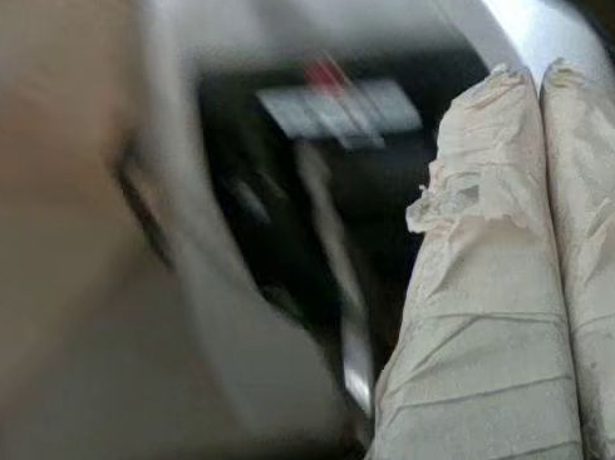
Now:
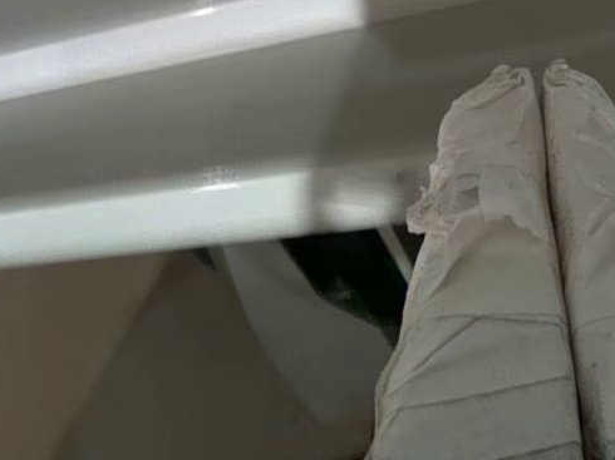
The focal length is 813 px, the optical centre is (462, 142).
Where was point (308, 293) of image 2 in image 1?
[247, 287]
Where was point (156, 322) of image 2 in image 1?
[98, 309]
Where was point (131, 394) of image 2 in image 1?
[62, 372]
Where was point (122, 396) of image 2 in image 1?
[53, 373]
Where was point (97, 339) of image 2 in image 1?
[38, 317]
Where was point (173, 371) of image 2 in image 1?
[107, 356]
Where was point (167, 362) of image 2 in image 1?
[103, 347]
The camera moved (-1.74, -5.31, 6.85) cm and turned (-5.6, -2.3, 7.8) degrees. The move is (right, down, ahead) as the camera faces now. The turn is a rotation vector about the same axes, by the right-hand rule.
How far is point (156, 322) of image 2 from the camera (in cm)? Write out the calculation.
In image 1: (98, 309)
Lens distortion: small
With the camera's turn undone = (98, 309) rotated by (5.6, 2.3, -7.8) degrees = (162, 270)
Shift in y = 270 - 322 = -52 px
Pixels from centre = 270 - 142 = 128 px
Depth = (focal length × move down - pixels from centre × move ahead) / shift = (813 × (-5.31) - 128 × 6.85) / (-52) = (-4317.03 - 876.8) / (-52) = -5193.83 / (-52) = 99.9 cm
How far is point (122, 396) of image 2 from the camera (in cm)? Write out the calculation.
In image 1: (53, 373)
Lens distortion: small
With the camera's turn undone = (53, 373) rotated by (5.6, 2.3, -7.8) degrees = (131, 334)
Shift in y = 334 - 396 = -62 px
Pixels from centre = 334 - 142 = 192 px
Depth = (focal length × move down - pixels from centre × move ahead) / shift = (813 × (-5.31) - 192 × 6.85) / (-62) = (-4317.03 - 1315.2) / (-62) = -5632.23 / (-62) = 90.8 cm
